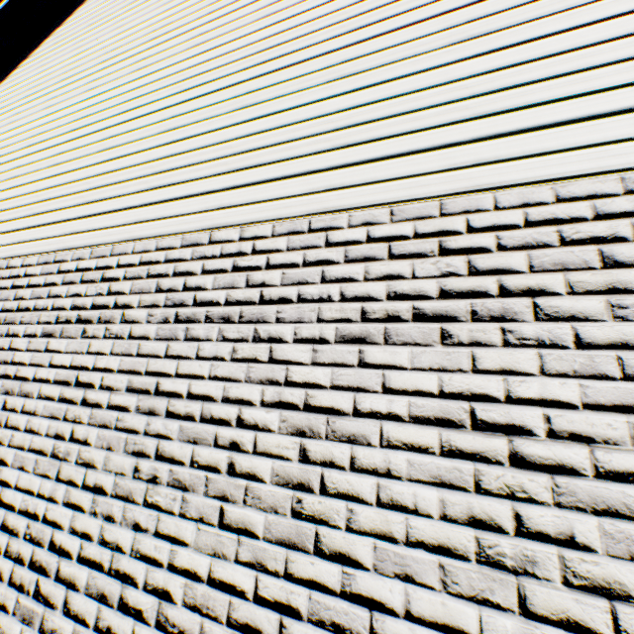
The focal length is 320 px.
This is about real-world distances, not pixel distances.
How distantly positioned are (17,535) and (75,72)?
5.46 m

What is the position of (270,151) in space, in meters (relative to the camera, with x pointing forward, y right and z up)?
(2.34, -0.34, 1.23)

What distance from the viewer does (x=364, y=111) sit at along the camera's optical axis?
2137 mm

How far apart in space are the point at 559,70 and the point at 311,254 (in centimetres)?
166

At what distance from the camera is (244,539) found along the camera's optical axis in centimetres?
149

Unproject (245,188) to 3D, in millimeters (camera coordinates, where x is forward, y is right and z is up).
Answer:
(2309, -523, 934)

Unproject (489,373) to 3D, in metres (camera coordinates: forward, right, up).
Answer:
(1.35, 0.74, -0.24)

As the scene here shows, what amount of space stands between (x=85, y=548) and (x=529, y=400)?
2.42m

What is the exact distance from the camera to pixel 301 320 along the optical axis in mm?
1773

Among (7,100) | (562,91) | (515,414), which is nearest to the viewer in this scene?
(515,414)

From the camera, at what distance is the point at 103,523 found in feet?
5.90

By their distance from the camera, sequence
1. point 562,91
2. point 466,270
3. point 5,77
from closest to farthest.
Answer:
point 466,270
point 562,91
point 5,77

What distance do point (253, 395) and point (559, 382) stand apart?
140 centimetres

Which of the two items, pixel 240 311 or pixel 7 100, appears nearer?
pixel 240 311

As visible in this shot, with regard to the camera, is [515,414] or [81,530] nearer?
[515,414]

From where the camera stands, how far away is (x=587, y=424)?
118 centimetres

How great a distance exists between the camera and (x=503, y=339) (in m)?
1.38

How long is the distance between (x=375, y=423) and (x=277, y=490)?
0.57m

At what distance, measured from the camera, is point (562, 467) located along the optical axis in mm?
1171

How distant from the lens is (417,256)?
1.65m

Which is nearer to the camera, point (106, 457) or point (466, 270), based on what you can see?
point (466, 270)

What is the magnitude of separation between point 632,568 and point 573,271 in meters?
1.07

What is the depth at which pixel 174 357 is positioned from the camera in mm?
2016
